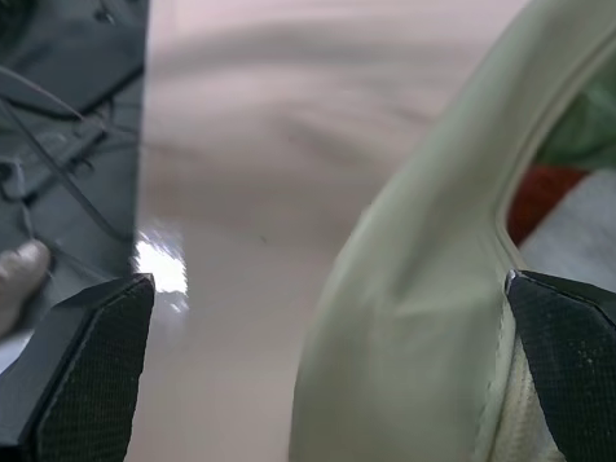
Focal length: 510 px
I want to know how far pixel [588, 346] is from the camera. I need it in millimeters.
Maybe 78 millimeters.
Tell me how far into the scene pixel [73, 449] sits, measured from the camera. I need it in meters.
About 0.062 meters.
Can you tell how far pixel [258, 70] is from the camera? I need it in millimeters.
417 millimeters from the camera.
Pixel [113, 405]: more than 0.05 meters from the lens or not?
Yes.
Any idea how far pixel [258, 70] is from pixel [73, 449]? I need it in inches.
Best guess: 15.3 inches.
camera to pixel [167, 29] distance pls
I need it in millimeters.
Roughly 476 millimeters.
